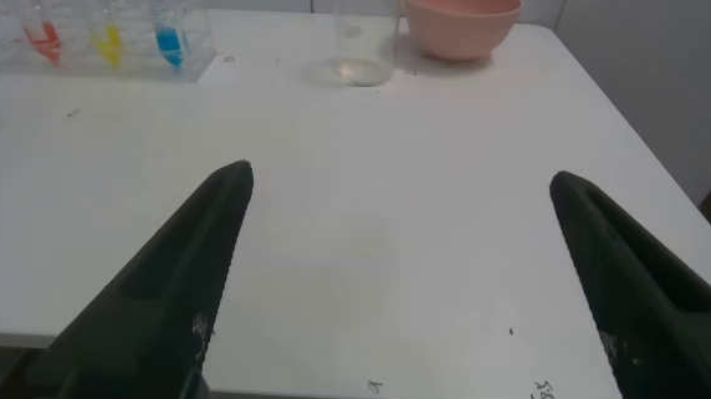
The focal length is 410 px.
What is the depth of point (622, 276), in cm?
8.5
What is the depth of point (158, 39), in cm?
44.1
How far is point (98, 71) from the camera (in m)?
0.475
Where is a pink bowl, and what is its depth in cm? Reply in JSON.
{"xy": [487, 5], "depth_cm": 55.0}
